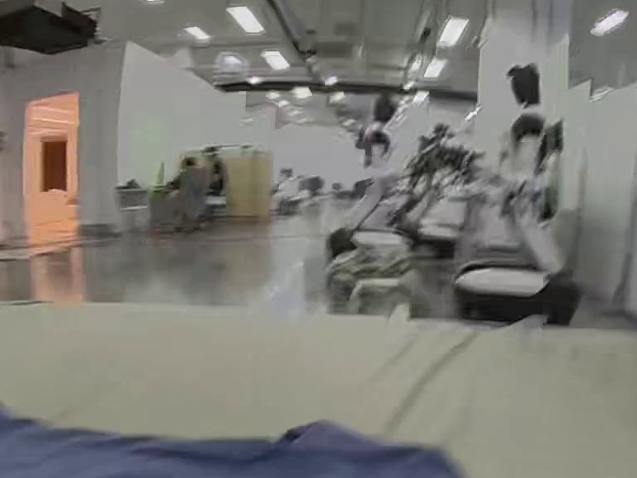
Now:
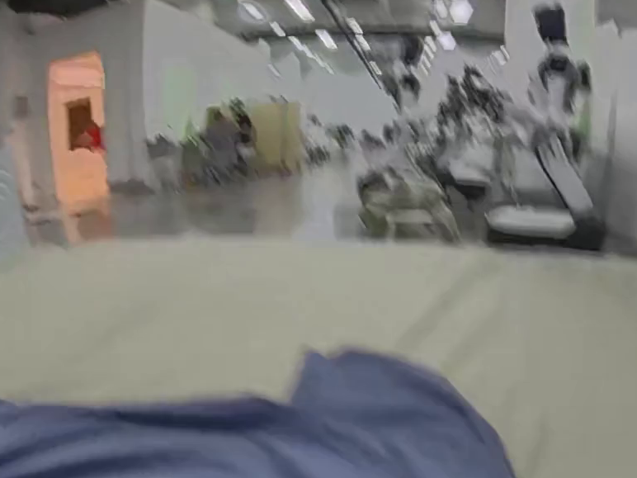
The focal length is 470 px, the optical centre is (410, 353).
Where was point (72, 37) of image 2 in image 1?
[51, 75]
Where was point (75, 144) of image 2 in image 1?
[48, 184]
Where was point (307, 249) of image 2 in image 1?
[265, 322]
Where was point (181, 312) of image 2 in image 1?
[121, 398]
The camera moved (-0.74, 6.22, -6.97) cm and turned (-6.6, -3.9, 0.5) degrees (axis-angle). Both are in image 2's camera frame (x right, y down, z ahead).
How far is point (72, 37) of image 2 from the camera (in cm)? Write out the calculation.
Match in image 1: (51, 75)
Lens distortion: too large to triangulate
Depth by eye ≈ 508.6 cm
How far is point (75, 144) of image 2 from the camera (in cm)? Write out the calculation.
Match in image 1: (48, 184)
Lens distortion: too large to triangulate
Depth by eye ≈ 592.1 cm
